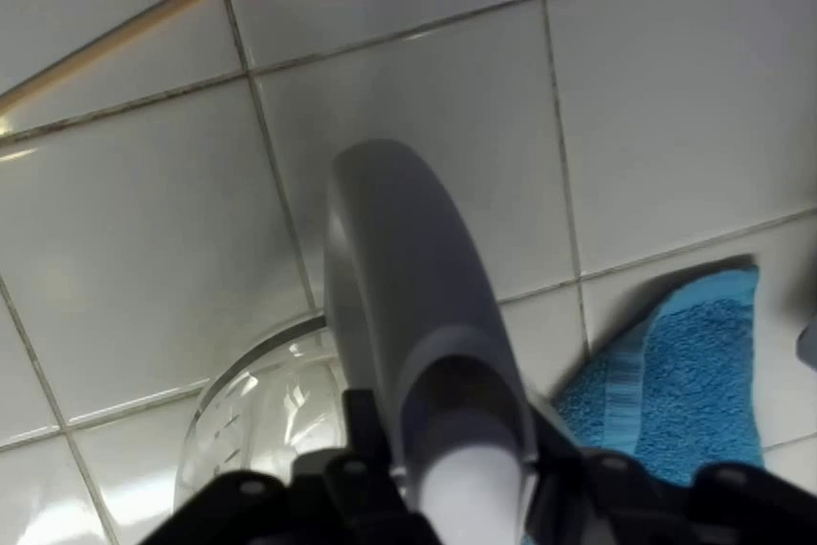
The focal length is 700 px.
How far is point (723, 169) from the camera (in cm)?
28.3
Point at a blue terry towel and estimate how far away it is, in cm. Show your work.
Location: (656, 400)
Endpoints: (571, 381), (751, 375)
Span in the image = sqrt((751 - 571)**2 + (381 - 375)**2) = 180 px
Actual span ~ 8.0 cm
Distance = focal length * actual span / span in the image = 700 * 8.0 / 180 = 31.1 cm
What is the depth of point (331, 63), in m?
0.252
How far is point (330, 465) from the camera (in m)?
0.130
